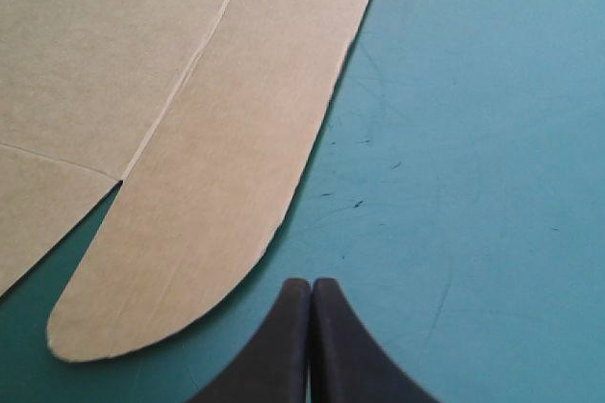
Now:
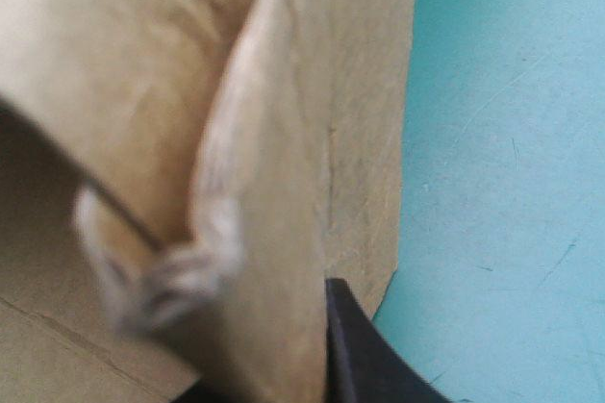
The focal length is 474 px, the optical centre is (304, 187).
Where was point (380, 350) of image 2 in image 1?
on the gripper
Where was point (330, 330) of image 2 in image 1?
on the gripper
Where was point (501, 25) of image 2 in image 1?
out of view
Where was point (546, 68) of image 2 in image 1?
out of view
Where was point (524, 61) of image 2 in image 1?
out of view
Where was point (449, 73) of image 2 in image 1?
out of view
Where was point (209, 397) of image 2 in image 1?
on the gripper
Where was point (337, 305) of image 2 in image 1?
on the gripper
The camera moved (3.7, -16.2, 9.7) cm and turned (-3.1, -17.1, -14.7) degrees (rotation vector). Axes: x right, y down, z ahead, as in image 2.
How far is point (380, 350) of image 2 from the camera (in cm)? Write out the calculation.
Match in image 1: it moves with the camera, so can't triangulate
Depth by eye ≈ 8.5 cm
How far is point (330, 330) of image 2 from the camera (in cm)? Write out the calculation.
Match in image 1: it moves with the camera, so can't triangulate
Depth by eye ≈ 9.3 cm
